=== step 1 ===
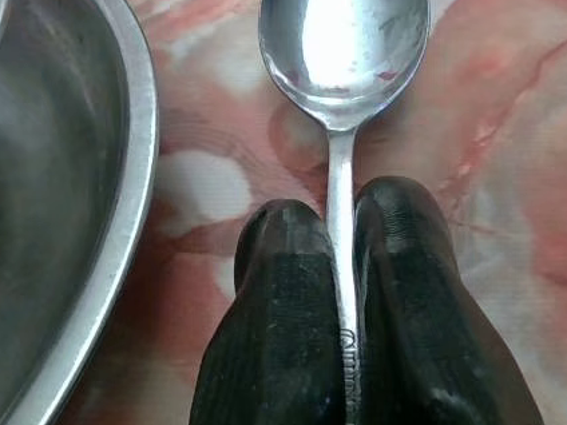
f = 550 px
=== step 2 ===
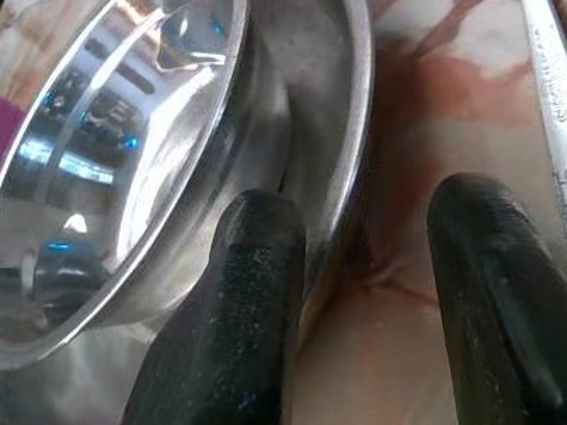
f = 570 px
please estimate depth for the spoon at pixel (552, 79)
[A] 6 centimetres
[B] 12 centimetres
B

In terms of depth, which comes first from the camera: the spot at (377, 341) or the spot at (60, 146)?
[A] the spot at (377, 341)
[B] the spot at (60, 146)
A

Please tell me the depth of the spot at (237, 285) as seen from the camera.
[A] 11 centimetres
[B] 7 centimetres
B

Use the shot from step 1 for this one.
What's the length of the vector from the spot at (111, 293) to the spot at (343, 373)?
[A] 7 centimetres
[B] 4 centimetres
B

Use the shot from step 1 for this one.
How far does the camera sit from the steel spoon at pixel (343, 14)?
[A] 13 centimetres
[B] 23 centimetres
A

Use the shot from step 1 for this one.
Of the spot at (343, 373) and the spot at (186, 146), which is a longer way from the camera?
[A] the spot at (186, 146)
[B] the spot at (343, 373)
A

